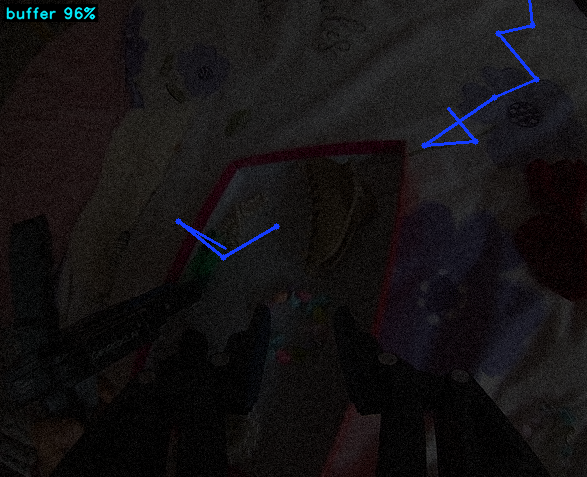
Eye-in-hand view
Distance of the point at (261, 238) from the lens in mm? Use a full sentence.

From where the picture was taken, the point at (261, 238) is about 242 mm away.

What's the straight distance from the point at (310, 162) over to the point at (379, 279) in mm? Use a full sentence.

Between the point at (310, 162) and the point at (379, 279), the distance is 129 mm.

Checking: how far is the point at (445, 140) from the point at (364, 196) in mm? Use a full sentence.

A string stretched from the point at (445, 140) to the point at (364, 196) would measure 113 mm.

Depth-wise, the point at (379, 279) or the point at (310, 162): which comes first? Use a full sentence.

Of the two, the point at (379, 279) and the point at (310, 162), the one nearest the camera is the point at (379, 279).

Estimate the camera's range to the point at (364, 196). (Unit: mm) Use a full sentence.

Seen from the camera, the point at (364, 196) lies at a depth of 188 mm.

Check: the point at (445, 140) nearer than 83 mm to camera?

no

